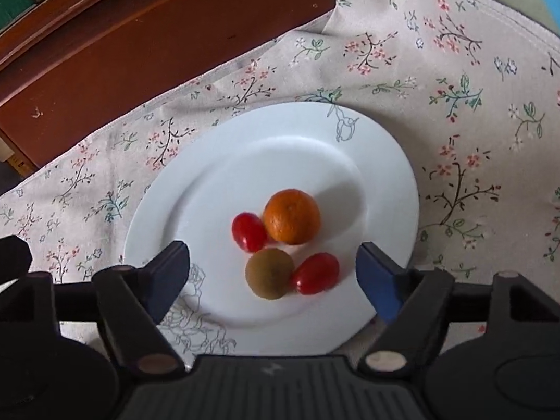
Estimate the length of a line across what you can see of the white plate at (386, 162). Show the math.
Real size ~ 17.0 cm
Opposite edges: (202, 317), (376, 122)
Size in pixels = sqrt((376 - 202)**2 + (317 - 122)**2) = 261 px
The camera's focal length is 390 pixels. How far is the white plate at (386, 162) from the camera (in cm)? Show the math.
Depth = focal length * real size / size in pixels = 390 * 17.0 / 261 = 25.4 cm
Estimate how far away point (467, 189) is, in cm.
21.6
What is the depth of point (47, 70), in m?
0.343
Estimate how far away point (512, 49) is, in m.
0.184
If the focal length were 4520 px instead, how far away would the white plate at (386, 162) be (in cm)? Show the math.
Depth = focal length * real size / size in pixels = 4520 * 17.0 / 261 = 294.4 cm
